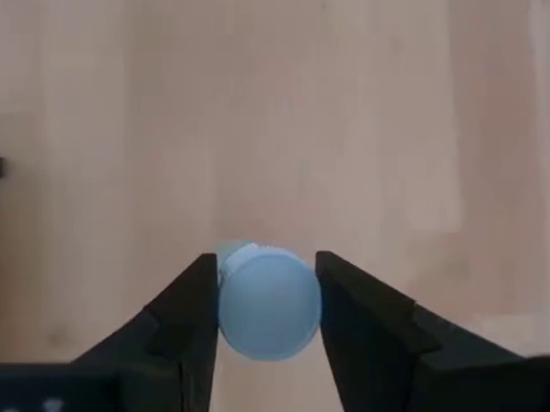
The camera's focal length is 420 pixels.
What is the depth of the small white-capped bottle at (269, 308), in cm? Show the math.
Actual size ~ 2.5 cm
Endpoints: (268, 245), (270, 359)
Size in the image = sqrt((270 - 268)**2 + (359 - 245)**2) = 114 px
Depth = focal length * actual size / size in the image = 420 * 2.5 / 114 = 9.2 cm
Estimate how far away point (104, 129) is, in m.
0.236
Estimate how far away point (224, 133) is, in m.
0.236
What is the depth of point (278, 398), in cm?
22.9
